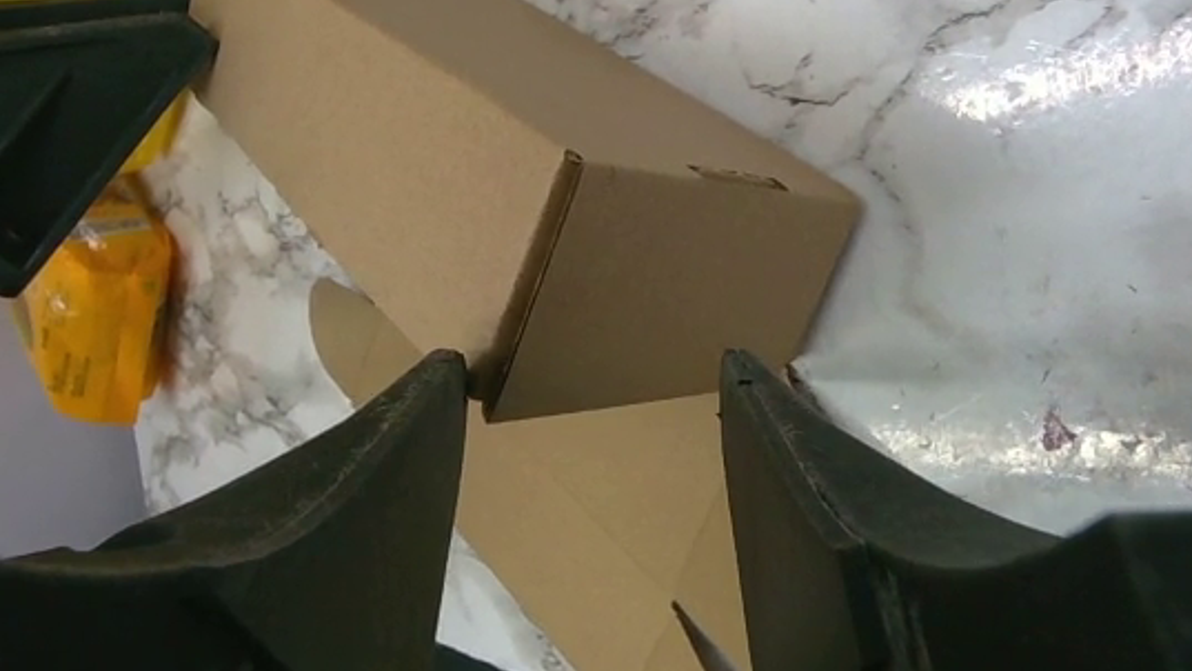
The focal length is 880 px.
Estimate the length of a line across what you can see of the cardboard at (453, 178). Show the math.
Physical span: about 16.7 cm
Edges: (222, 45), (776, 364)
Span in the image = sqrt((776 - 222)^2 + (364 - 45)^2) = 639 px
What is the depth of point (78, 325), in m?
0.529
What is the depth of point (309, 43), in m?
0.198
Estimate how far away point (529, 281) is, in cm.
14.4
